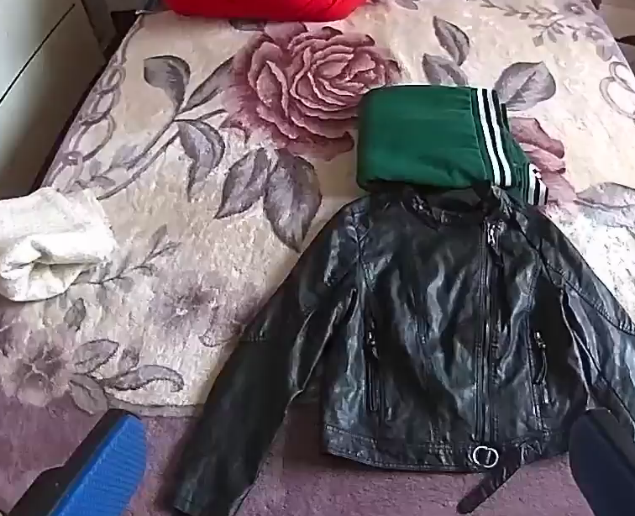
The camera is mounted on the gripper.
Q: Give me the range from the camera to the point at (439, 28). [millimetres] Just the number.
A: 1194
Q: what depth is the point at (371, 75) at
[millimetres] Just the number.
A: 1102
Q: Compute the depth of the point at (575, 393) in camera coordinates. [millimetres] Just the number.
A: 650
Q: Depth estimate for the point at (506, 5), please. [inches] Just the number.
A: 49.1
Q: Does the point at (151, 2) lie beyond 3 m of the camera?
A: no
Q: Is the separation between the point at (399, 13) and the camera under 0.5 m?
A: no
